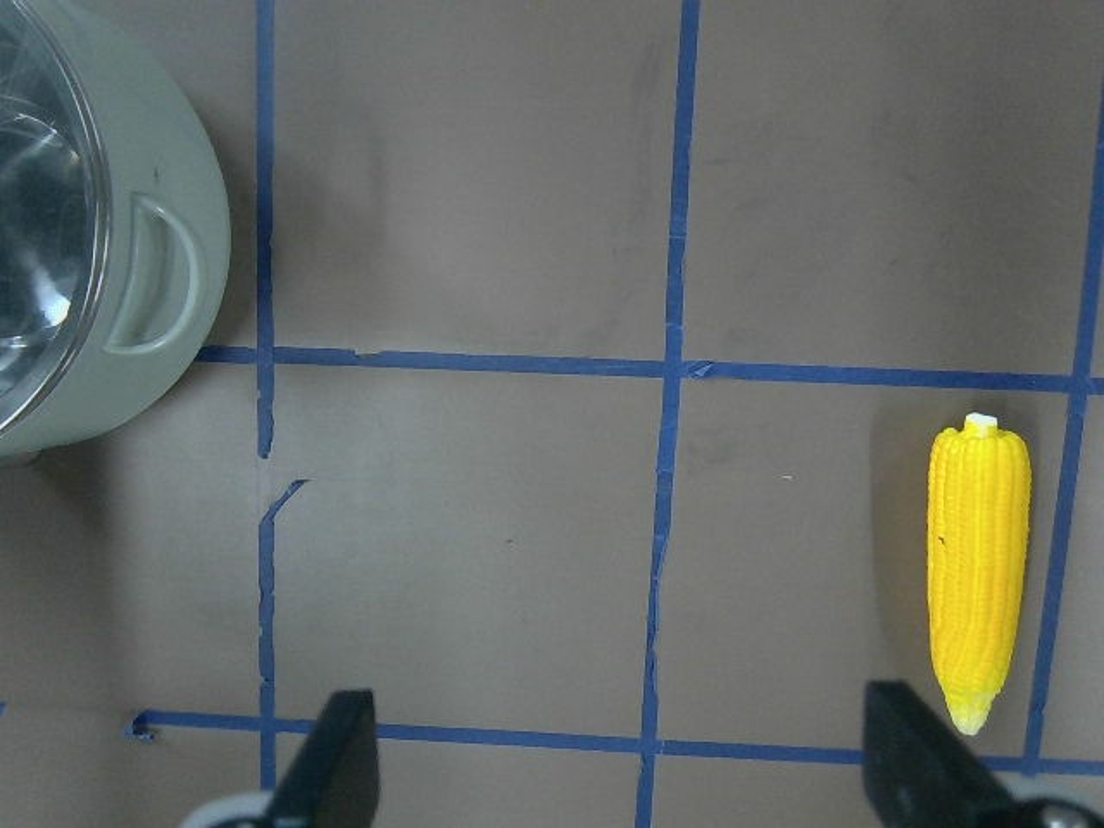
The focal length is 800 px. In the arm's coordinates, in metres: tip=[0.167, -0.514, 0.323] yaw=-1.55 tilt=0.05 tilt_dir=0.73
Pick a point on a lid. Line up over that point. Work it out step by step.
Lid: pixel (52, 159)
Spot straight below the gripper: (599, 478)
Error right in the picture ≈ -0.284 m
Error up in the picture ≈ 0.183 m
Picture right, in the arm's axes = (cos(yaw), sin(yaw)) = (cos(-1.55), sin(-1.55)) = (0.021, -1.000)
Picture up, in the arm's axes = (-sin(yaw), cos(yaw)) = (1.000, 0.021)
Move = error right × picture right + error up × picture up = -0.284 × (0.021, -1.000) + 0.183 × (1.000, 0.021) = (0.177, 0.288) m
New position = tip + move = (0.167, -0.514) + (0.177, 0.288) = (0.344, -0.226) m
Distance to move = √(0.177² + 0.288²) = 0.338 m
Lined up before the move (within 0.02 m)? 0.338 ≥ 0.02, so no
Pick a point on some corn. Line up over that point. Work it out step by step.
Corn: pixel (978, 473)
Spot straight below the gripper: (599, 478)
Error right in the picture ≈ 0.202 m
Error up in the picture ≈ 0.006 m
Picture right, in the arm's axes = (cos(yaw), sin(yaw)) = (cos(-1.55), sin(-1.55)) = (0.021, -1.000)
Picture up, in the arm's axes = (-sin(yaw), cos(yaw)) = (1.000, 0.021)
Move = error right × picture right + error up × picture up = 0.202 × (0.021, -1.000) + 0.006 × (1.000, 0.021) = (0.010, -0.202) m
New position = tip + move = (0.167, -0.514) + (0.010, -0.202) = (0.177, -0.716) m
Distance to move = √(0.010² + (-0.202)²) = 0.202 m
Lined up before the move (within 0.02 m)? 0.202 ≥ 0.02, so no
